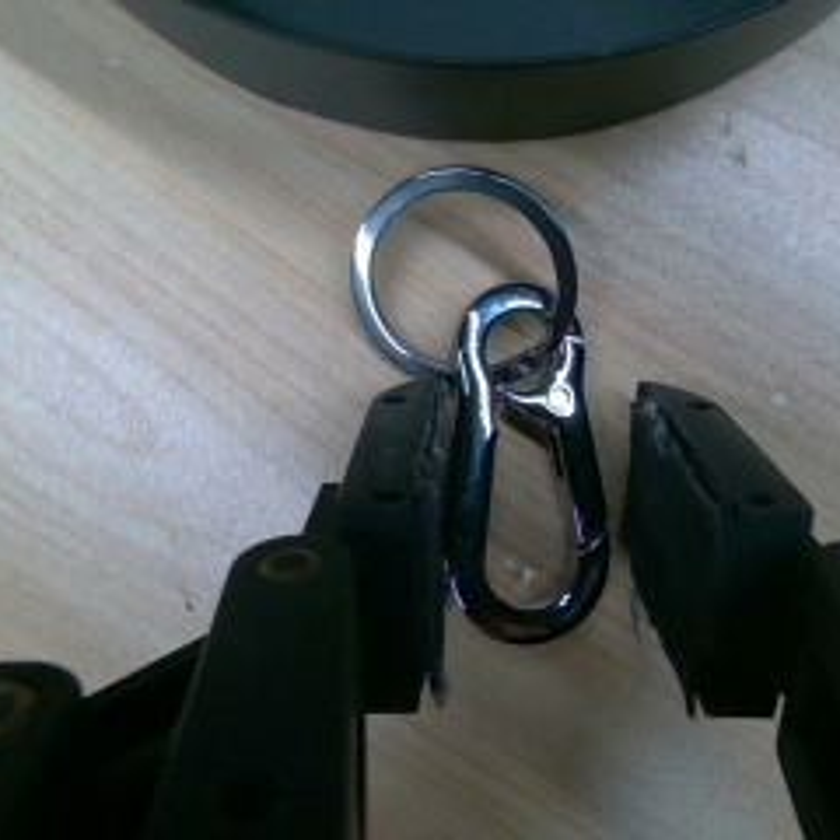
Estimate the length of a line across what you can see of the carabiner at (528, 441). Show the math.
Real size ≈ 5.1 cm
Edge pixels: (528, 285), (528, 642)
Size in pixels = 642 - 285 = 357 px
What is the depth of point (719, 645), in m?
0.075
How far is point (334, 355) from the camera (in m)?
0.108
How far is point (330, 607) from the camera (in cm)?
6.4
